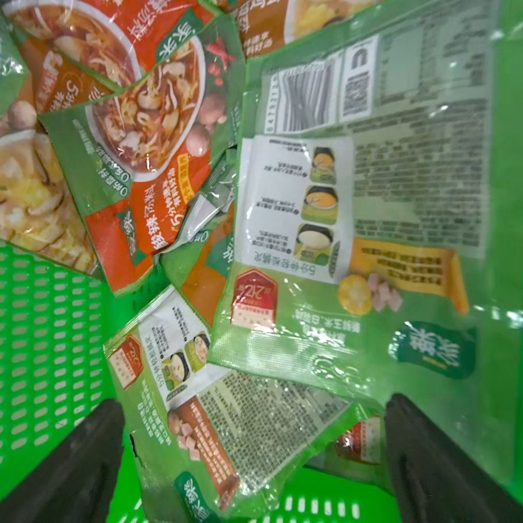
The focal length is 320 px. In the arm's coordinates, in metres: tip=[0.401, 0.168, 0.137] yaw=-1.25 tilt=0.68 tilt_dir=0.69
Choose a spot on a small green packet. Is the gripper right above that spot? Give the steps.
Small green packet: pixel (226, 412)
Where the gripper would land: (282, 371)
Error right in the picture ≈ -0.033 m
Error up in the picture ≈ -0.026 m
Picture right, in the arm's axes = (cos(yaw), sin(yaw)) = (cos(-1.25), sin(-1.25)) = (0.315, -0.949)
Picture up, in the arm's axes = (-sin(yaw), cos(yaw)) = (0.949, 0.315)
Move = error right × picture right + error up × picture up = -0.033 × (0.315, -0.949) + (-0.026) × (0.949, 0.315) = (-0.035, 0.023) m
New position = tip + move = (0.401, 0.168) + (-0.035, 0.023) = (0.366, 0.191) m
Distance to move = √((-0.035)² + 0.023²) = 0.042 m
Lined up (within 0.02 m)? 0.042 ≥ 0.02, so no
